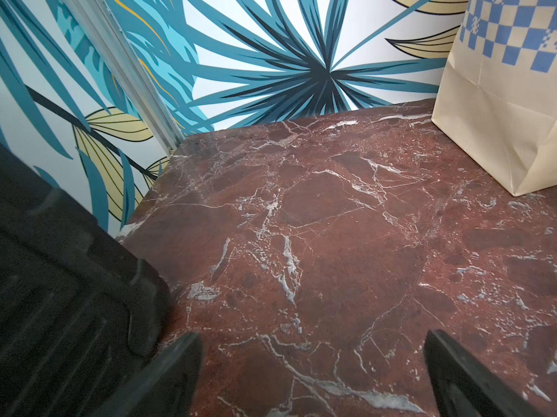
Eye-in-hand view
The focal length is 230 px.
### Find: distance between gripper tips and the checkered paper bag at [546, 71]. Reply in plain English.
Distance from the claw tips to the checkered paper bag is estimated at 23.3 centimeters.

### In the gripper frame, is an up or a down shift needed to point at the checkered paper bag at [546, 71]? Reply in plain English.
For pointing at the checkered paper bag at [546, 71], the required vertical shift in the end effector's frame is up.

